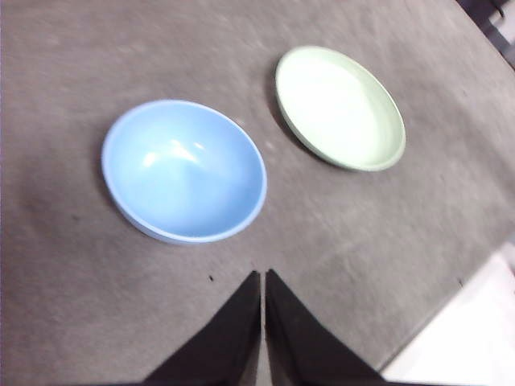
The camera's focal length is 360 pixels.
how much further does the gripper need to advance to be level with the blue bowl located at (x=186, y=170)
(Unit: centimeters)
Still 23.3 cm.
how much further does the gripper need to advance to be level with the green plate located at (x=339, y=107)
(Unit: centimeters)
Still 42.2 cm.
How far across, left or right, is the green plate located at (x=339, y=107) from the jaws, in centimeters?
Something like 10.7 cm right.
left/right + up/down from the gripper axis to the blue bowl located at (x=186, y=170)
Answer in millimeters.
Aligning the claw with the blue bowl located at (x=186, y=170) in the gripper's own frame takes 76 mm left and 32 mm down.
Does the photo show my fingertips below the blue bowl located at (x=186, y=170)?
Yes.
